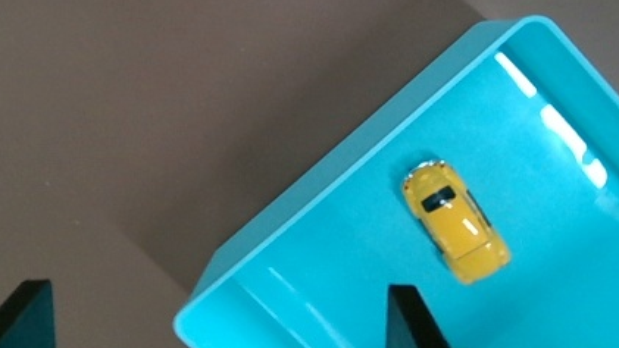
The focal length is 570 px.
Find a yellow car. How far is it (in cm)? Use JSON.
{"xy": [440, 198], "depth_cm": 43.2}
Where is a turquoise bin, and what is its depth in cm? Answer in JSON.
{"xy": [613, 285], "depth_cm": 44.0}
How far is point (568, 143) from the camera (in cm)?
44.9
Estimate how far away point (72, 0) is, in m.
0.457
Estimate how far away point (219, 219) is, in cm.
48.4
